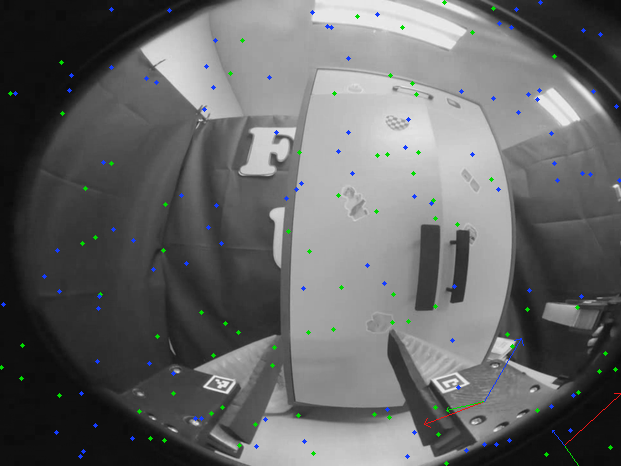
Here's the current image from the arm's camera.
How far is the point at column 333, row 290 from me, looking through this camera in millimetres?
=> 350 millimeters
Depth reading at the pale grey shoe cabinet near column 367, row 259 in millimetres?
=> 354 millimeters
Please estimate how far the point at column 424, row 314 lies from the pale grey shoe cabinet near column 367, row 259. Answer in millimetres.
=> 184 millimeters
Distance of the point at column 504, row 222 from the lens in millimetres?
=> 345 millimeters
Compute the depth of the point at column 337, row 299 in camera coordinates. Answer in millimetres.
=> 349 millimeters
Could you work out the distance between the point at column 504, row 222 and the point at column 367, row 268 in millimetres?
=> 394 millimeters
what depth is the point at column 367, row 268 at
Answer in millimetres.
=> 353 millimeters
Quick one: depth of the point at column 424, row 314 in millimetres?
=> 339 millimeters
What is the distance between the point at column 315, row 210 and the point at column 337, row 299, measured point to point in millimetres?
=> 185 millimeters
